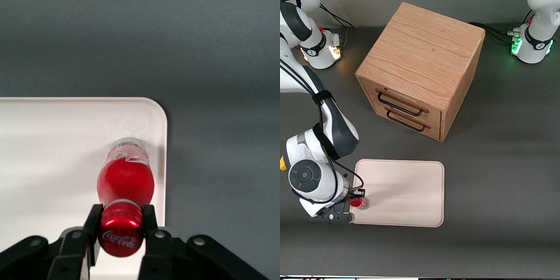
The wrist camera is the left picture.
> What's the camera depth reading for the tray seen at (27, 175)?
30.1 cm.
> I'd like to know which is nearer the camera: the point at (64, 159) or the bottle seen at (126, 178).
The bottle seen at (126, 178) is nearer.
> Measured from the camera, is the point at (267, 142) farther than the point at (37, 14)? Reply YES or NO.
YES.
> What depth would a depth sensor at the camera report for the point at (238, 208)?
32.8 cm.
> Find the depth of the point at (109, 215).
Estimated at 12.3 cm.
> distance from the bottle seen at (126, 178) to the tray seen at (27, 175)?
approx 19.5 cm
